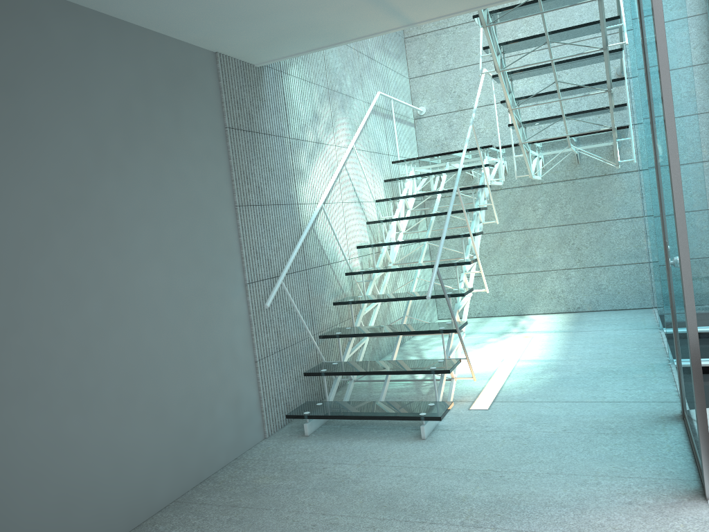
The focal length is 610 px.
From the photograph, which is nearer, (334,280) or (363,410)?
(363,410)

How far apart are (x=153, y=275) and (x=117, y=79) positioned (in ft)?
2.66

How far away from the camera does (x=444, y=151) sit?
19.7 ft

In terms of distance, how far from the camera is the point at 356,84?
4.80 meters

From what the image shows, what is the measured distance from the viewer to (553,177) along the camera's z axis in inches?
222

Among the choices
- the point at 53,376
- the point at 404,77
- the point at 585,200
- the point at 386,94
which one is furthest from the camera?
the point at 404,77

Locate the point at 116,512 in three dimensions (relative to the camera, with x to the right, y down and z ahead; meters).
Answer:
(-0.88, 0.99, 2.26)

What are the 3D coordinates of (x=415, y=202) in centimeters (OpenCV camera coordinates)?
(59, -40, 590)

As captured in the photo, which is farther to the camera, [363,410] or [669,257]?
[363,410]

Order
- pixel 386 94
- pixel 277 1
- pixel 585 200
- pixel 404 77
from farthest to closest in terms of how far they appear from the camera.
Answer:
pixel 404 77, pixel 585 200, pixel 386 94, pixel 277 1

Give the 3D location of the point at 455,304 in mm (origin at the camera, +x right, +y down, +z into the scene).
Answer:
(607, 357, 3673)

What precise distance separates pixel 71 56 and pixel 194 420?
5.16 feet

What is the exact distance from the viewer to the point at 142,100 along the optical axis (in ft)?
8.55

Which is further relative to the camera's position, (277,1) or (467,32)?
(467,32)

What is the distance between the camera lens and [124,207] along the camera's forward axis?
2.45m

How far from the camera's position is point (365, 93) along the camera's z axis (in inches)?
196

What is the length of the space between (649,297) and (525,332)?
127 cm

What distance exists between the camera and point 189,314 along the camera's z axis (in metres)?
2.74

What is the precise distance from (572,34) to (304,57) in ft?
5.68

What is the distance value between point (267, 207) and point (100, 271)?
124 cm

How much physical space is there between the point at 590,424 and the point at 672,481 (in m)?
0.64

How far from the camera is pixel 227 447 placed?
289cm

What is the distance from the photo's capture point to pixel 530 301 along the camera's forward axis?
5.80m
